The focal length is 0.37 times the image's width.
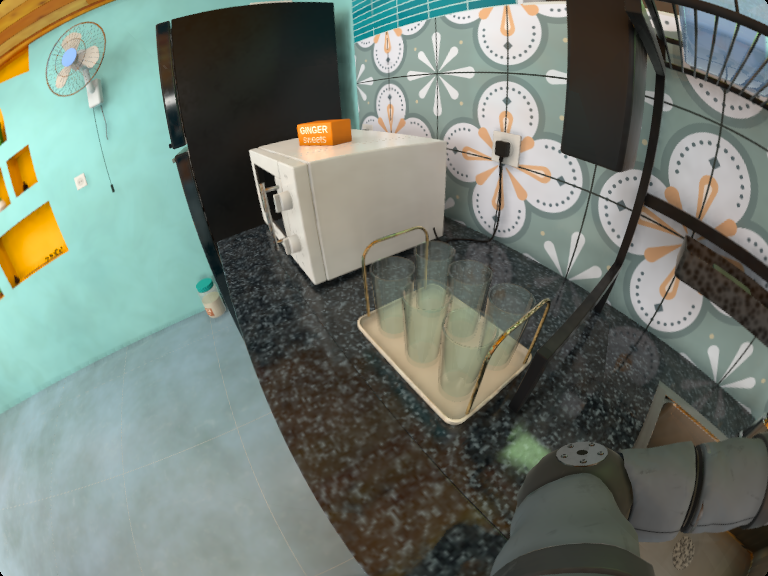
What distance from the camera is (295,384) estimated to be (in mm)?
434

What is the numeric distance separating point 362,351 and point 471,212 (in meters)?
0.569

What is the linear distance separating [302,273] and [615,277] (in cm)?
70.2

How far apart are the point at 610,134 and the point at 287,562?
1.457 metres

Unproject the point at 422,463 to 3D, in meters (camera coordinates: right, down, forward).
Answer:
(0.050, 0.229, 0.325)

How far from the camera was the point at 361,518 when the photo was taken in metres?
0.267

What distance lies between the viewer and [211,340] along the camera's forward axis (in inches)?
65.89

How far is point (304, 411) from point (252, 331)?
0.735ft

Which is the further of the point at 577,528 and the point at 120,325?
the point at 120,325

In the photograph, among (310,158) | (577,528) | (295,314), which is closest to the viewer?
(577,528)

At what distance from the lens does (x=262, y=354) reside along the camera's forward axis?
486 mm

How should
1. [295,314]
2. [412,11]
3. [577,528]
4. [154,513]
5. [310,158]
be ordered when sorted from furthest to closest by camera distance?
1. [154,513]
2. [412,11]
3. [295,314]
4. [310,158]
5. [577,528]

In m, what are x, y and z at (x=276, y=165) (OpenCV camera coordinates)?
(-0.233, -0.265, 0.555)

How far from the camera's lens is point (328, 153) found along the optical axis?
1.761 feet

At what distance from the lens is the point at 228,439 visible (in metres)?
1.132

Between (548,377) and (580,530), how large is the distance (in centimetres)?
40.4

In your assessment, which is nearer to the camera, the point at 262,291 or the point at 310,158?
the point at 310,158

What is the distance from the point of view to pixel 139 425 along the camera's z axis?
1.105 m

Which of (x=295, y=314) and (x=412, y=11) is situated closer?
(x=295, y=314)

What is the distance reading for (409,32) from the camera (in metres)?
0.670

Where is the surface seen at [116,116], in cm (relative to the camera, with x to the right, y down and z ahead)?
(-156.8, -100.5, 94.0)

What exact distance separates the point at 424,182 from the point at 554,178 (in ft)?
1.036

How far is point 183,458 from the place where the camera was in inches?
39.71
